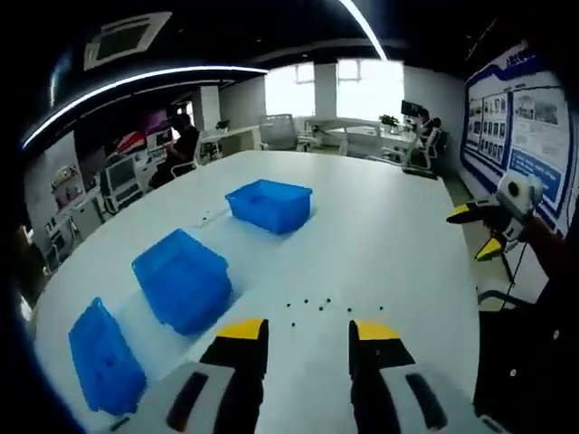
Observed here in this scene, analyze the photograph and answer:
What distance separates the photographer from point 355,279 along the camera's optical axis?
26.9 cm

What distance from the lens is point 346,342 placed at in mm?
193

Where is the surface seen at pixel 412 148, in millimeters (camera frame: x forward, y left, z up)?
(1156, -824, 643)

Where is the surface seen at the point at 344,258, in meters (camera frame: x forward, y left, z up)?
(0.308, -0.069, -0.040)

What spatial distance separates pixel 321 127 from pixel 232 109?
2.949 m

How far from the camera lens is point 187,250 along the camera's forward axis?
0.304 metres

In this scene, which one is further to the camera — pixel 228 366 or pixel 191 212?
pixel 191 212

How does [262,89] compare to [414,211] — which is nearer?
[414,211]

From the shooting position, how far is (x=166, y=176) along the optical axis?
1818 mm

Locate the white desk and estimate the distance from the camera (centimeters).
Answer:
(390, 234), 35.4 centimeters

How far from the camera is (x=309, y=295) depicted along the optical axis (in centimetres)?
25.2

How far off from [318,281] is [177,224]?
396 mm

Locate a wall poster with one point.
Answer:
[520,127]

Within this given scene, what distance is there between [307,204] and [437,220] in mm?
330

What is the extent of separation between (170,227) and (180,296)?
0.263m

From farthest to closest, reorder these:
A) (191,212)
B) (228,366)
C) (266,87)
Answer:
(266,87), (191,212), (228,366)

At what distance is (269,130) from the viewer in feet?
6.447

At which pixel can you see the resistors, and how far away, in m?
(322, 307), 0.233 m

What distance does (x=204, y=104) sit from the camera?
420.3 centimetres

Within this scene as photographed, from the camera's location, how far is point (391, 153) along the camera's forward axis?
1.677 meters
